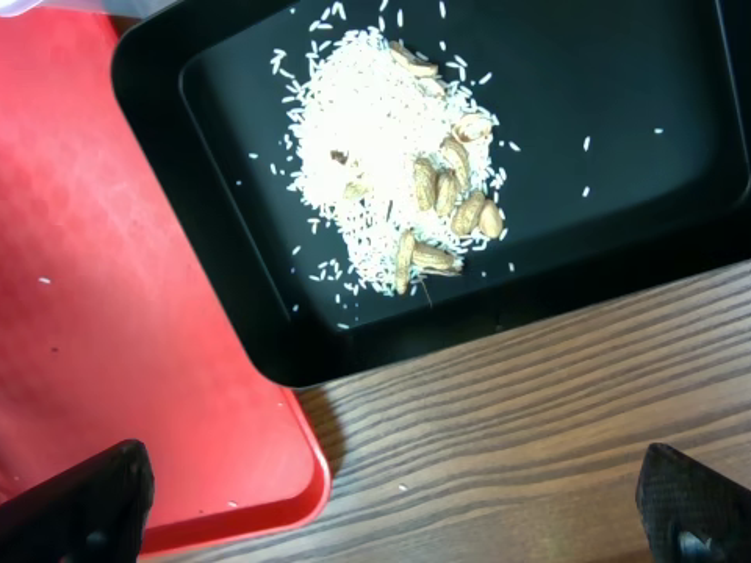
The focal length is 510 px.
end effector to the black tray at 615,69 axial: 0.18 metres
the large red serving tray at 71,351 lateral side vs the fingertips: Left
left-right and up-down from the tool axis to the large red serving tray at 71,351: Left: 0.22 metres, then down: 0.11 metres
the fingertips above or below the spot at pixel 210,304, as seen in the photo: Below
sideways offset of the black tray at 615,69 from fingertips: Right: 0.10 metres
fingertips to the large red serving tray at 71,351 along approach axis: 0.21 metres
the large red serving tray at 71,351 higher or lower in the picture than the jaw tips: Higher
